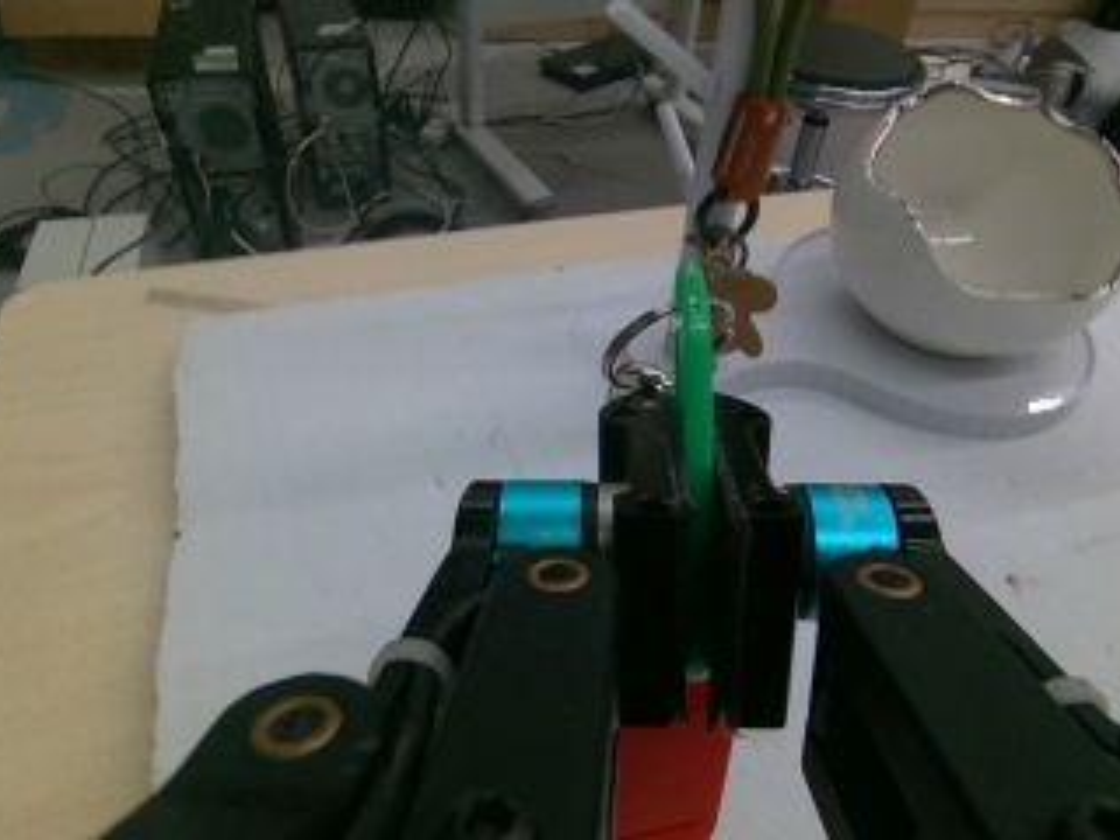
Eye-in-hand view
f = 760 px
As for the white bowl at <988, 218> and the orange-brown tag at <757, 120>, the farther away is the white bowl.
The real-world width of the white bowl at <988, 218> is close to 12.7 centimetres.
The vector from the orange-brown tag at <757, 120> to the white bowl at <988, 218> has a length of 21.0 centimetres.
